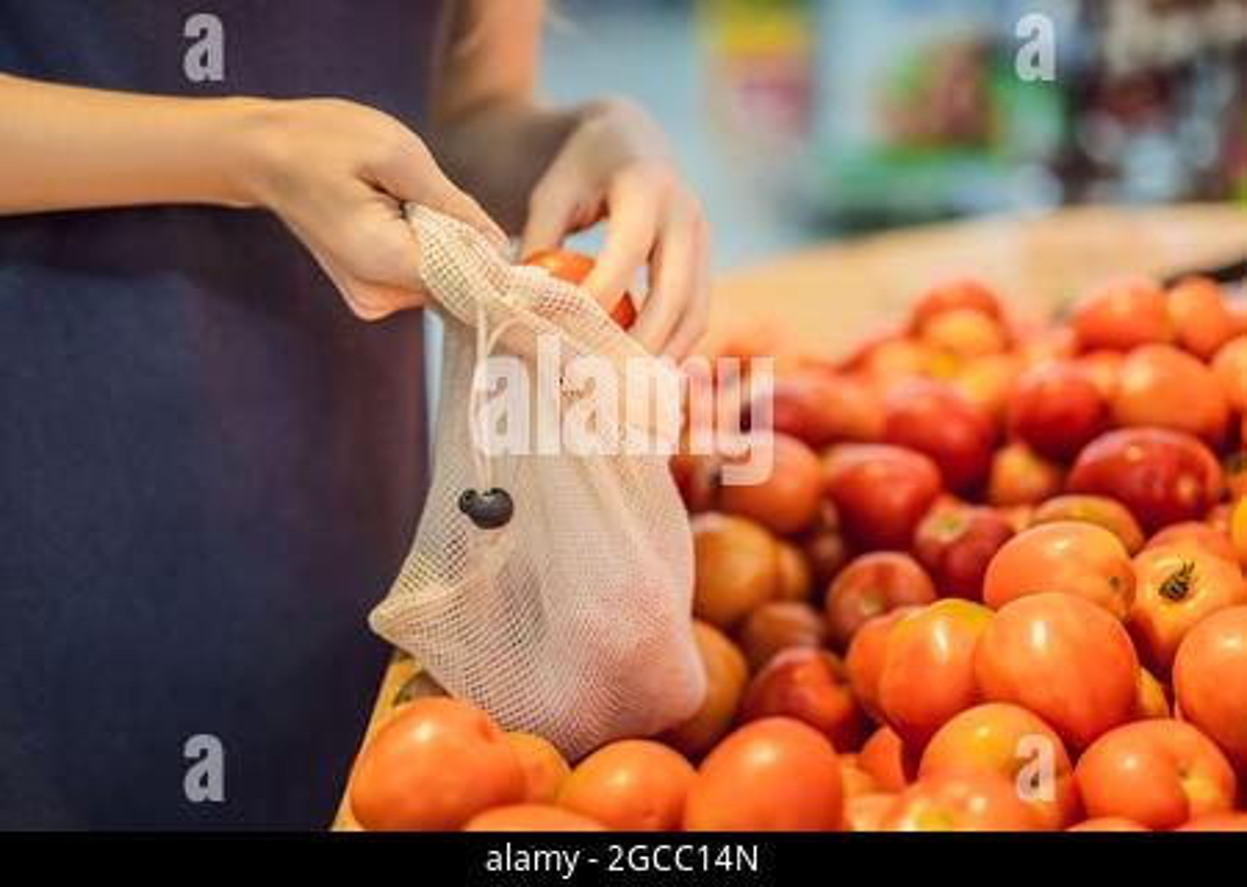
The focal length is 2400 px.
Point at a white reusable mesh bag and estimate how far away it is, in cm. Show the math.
Location: (566, 530)
Edge pixels: (472, 231), (594, 747)
Size in the image = sqrt((594 - 472)^2 + (747 - 231)^2) = 530 px
True size: about 26.7 cm
Distance from the camera = focal length * true size / size in the image = 2400 * 26.7 / 530 = 120.9 cm
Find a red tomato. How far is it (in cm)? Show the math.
Location: (433, 769)
Edge pixels: (350, 791), (511, 747)
Size in the image = sqrt((511 - 350)^2 + (791 - 747)^2) = 167 px
True size: about 7.3 cm
Distance from the camera = focal length * true size / size in the image = 2400 * 7.3 / 167 = 104.9 cm
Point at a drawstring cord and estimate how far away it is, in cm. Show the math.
Location: (486, 492)
Edge pixels: (480, 300), (486, 528)
Size in the image = sqrt((486 - 480)^2 + (528 - 300)^2) = 228 px
True size: about 10.8 cm
Distance from the camera = focal length * true size / size in the image = 2400 * 10.8 / 228 = 113.7 cm
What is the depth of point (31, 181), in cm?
124.7
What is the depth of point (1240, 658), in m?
1.120
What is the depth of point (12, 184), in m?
1.249
